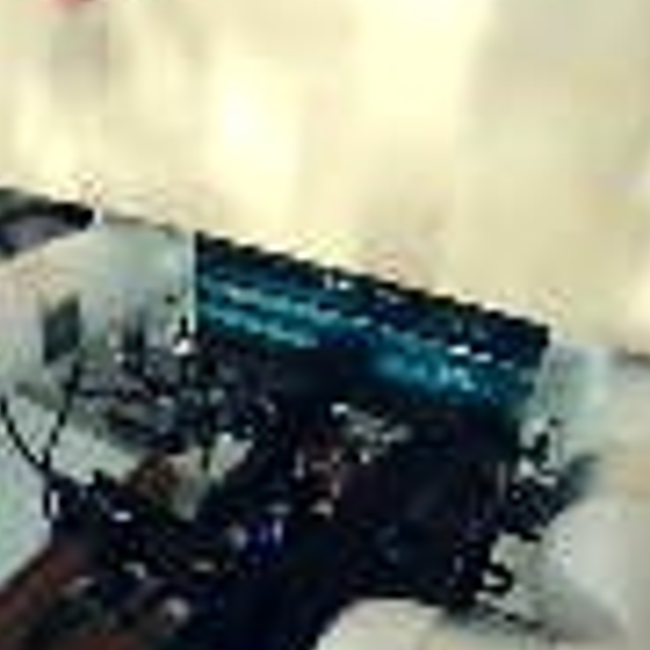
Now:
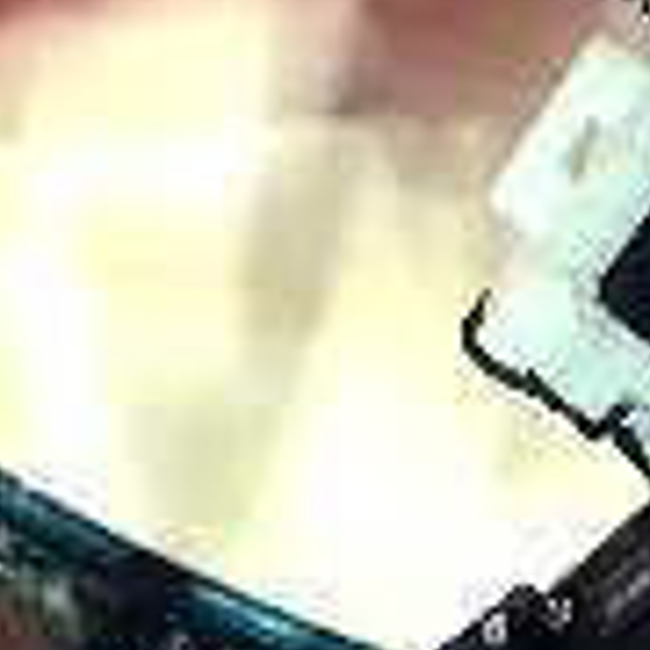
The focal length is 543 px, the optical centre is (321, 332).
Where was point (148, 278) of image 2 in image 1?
[387, 54]
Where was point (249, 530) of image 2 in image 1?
[449, 231]
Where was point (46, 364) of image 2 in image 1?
[302, 136]
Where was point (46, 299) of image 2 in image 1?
[308, 86]
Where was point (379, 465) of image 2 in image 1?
[538, 152]
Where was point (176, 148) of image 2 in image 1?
out of view
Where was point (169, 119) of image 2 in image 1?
out of view
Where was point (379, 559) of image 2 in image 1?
[542, 232]
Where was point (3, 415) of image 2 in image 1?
[254, 192]
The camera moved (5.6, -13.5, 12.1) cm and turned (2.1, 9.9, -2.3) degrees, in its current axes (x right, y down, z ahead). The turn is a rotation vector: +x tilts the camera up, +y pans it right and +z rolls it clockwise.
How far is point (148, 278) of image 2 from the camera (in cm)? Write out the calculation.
Match in image 1: (387, 54)
Lens distortion: too large to triangulate
Depth by eye ≈ 19.2 cm
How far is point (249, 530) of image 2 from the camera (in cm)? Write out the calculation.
Match in image 1: (449, 231)
Lens distortion: too large to triangulate
Depth by eye ≈ 22.7 cm
